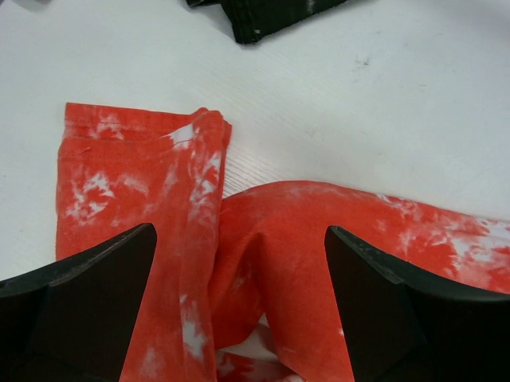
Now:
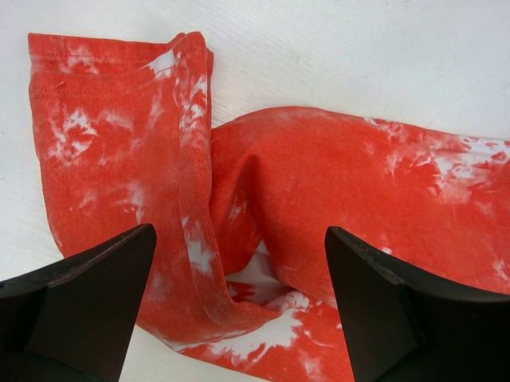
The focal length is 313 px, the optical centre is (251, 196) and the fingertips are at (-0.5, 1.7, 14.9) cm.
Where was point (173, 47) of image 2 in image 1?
[193, 121]
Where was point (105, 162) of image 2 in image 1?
[117, 224]
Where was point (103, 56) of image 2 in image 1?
[130, 124]
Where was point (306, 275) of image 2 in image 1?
[306, 360]
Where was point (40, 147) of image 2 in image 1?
[59, 206]
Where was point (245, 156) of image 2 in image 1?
[251, 233]
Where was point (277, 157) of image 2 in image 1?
[284, 234]
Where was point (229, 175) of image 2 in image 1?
[234, 250]
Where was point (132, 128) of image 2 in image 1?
[147, 193]
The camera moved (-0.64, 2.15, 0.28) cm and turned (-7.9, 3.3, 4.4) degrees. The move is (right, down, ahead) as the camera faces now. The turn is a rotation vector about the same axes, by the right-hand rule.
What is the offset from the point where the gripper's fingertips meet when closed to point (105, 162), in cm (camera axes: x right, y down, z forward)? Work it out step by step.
In image 1: (117, 224)
Lens distortion: small
Without the rotation = (117, 224) rotated by (7.9, -3.3, -4.4) degrees = (97, 192)
Parallax in y = 192 − 162 = 30 px
Pixels from centre = 192 − 196 = -4 px
Depth = (focal length × move down − pixels from centre × move ahead) ÷ parallax = (313 × 2.15 − (-4) × 0.28) ÷ 30 = (672.95 − (-1.12)) ÷ 30 = 674.07 ÷ 30 = 22.5 cm
Right of the camera = (x − centre x) × depth ÷ focal length = (105 − 251) × 22.5 ÷ 313 = -10.5 cm
Down from the camera = (y − centre y) × depth ÷ focal length = (162 − 196) × 22.5 ÷ 313 = -2.4 cm
Offset = (right, down, depth) − fingertips = (-10.5, -2.4, 22.5) − (-0.5, 1.7, 14.9) = (-10.0, -4.1, 7.6) cm
Between the fingers? no
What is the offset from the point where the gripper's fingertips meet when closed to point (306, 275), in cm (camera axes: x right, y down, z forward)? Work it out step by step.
In image 1: (306, 360)
Lens distortion: small
Without the rotation = (306, 360) rotated by (7.9, -3.3, -4.4) degrees = (295, 304)
Parallax in y = 304 − 275 = 29 px
Pixels from centre = 304 − 196 = 108 px
Depth = (focal length × move down − pixels from centre × move ahead) ÷ parallax = (313 × 2.15 − 108 × 0.28) ÷ 29 = (672.95 − 30.24) ÷ 29 = 642.71 ÷ 29 = 22.2 cm
Right of the camera = (x − centre x) × depth ÷ focal length = (306 − 251) × 22.2 ÷ 313 = 3.9 cm
Down from the camera = (y − centre y) × depth ÷ focal length = (275 − 196) × 22.2 ÷ 313 = 5.6 cm
Offset = (right, down, depth) − fingertips = (3.9, 5.6, 22.2) − (-0.5, 1.7, 14.9) = (4.4, 3.9, 7.3) cm
Between the fingers? no
